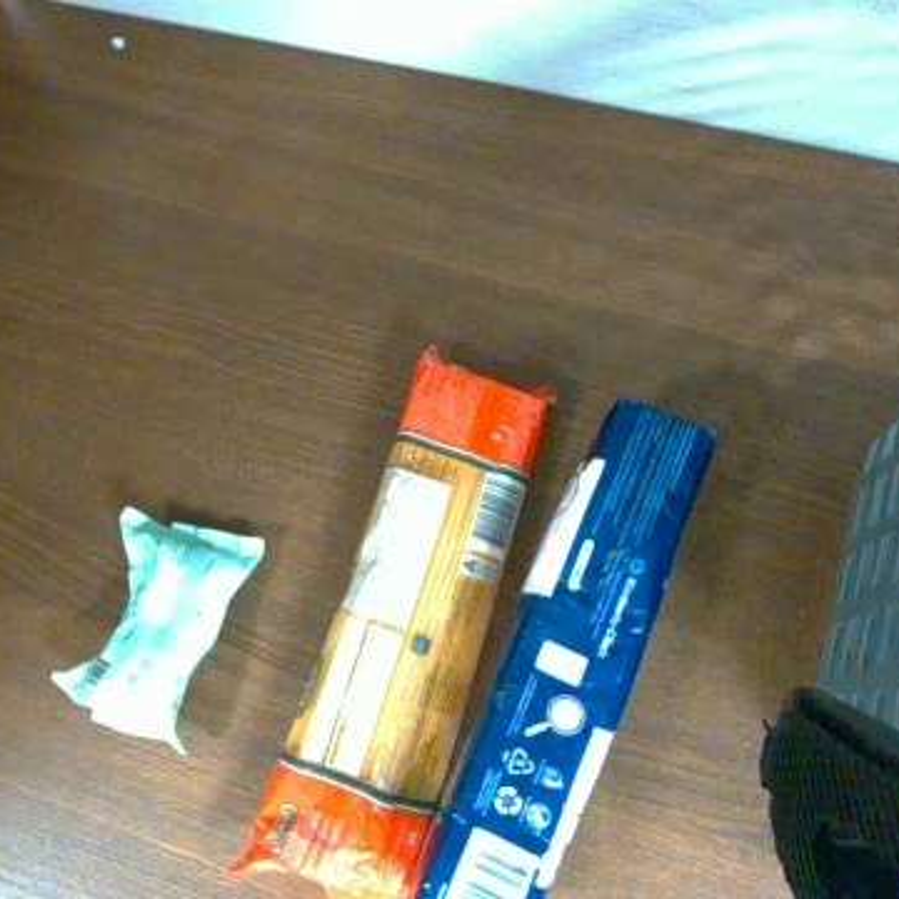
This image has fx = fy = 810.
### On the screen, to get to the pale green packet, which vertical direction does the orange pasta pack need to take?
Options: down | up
up

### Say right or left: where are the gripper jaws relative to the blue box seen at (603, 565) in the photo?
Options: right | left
left

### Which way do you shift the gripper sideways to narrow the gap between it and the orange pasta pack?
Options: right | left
left

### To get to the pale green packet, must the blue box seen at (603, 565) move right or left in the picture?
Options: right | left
left

